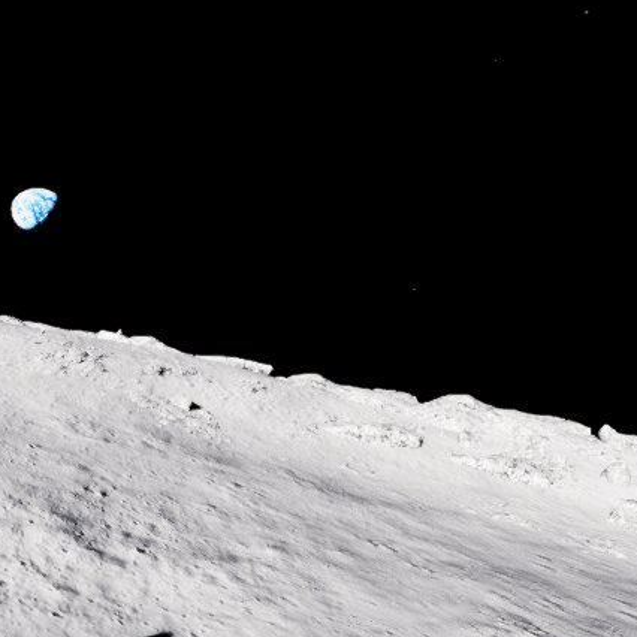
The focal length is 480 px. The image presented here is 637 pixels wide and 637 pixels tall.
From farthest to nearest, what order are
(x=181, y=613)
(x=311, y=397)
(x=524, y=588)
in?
(x=311, y=397)
(x=524, y=588)
(x=181, y=613)

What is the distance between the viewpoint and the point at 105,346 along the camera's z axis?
66.0m

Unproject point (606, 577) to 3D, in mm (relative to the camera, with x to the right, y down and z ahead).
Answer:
(20854, 18915, 32558)

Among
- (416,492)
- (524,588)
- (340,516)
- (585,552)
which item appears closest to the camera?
(524,588)

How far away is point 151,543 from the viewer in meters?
21.7

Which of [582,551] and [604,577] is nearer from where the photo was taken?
[604,577]

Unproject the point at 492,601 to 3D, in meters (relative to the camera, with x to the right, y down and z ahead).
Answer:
(8.53, 13.94, 21.95)

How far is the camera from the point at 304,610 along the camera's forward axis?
1832 cm

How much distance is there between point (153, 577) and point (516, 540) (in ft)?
102

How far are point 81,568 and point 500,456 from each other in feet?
171

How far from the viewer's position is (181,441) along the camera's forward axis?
43.2m

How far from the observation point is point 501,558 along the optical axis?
31.1m

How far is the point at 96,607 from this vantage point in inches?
632

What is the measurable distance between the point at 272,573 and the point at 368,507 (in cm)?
1766

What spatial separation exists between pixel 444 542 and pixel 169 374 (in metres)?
40.5

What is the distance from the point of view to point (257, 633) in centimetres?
1617

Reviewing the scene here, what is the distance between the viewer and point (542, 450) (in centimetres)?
5985

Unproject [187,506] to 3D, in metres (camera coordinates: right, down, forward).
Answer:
(-7.65, 11.17, 27.17)

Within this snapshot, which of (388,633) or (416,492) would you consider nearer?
(388,633)

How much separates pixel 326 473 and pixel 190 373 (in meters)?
24.7

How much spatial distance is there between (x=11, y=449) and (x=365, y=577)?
2261 cm

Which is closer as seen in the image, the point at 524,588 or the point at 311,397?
the point at 524,588

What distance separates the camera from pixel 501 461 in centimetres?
5618
